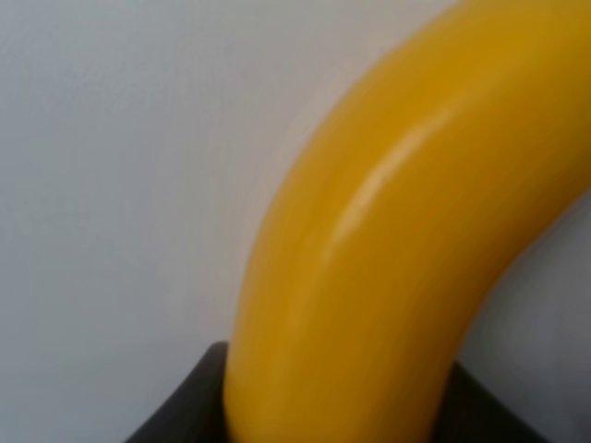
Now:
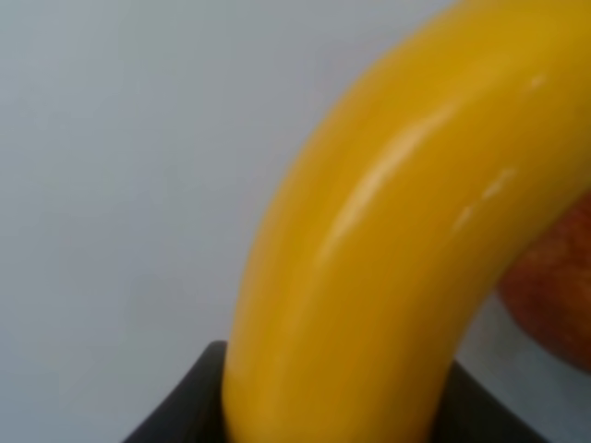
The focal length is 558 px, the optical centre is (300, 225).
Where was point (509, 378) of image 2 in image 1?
out of view
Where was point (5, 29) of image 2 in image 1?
out of view
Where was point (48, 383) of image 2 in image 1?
out of view
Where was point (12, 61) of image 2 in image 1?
out of view
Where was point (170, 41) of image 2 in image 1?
out of view
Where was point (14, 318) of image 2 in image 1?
out of view
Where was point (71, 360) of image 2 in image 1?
out of view
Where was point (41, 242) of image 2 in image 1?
out of view
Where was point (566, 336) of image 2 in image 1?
out of view
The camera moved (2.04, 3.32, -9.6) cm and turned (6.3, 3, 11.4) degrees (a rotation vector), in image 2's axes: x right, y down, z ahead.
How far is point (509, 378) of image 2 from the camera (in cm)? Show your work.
Same point in image 1: out of view, so can't triangulate
Depth by eye ≈ 23.2 cm
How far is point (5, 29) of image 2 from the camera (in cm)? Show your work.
Same point in image 1: out of view, so can't triangulate
Depth by eye ≈ 17.8 cm
